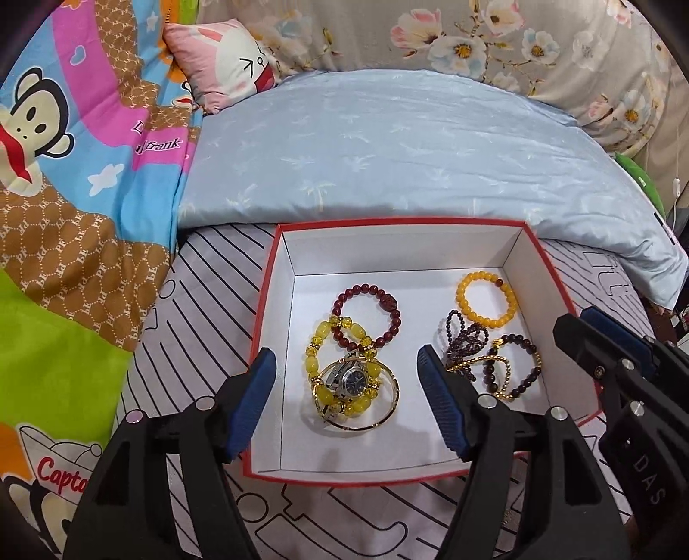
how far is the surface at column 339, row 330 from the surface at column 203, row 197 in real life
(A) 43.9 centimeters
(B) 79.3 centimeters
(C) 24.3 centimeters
(C) 24.3 centimeters
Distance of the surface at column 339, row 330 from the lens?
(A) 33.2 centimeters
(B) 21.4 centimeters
(B) 21.4 centimeters
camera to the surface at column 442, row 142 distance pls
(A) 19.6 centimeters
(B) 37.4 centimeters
(B) 37.4 centimeters
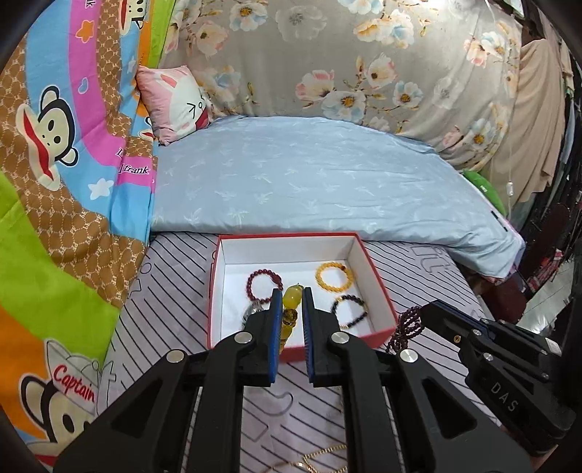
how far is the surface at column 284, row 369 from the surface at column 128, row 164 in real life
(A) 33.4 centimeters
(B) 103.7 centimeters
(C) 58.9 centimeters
(C) 58.9 centimeters
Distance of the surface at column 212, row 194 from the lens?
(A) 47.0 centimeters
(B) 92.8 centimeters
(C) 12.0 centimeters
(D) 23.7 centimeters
(A) 47.0 centimeters
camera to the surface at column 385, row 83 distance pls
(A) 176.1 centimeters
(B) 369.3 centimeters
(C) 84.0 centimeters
(C) 84.0 centimeters
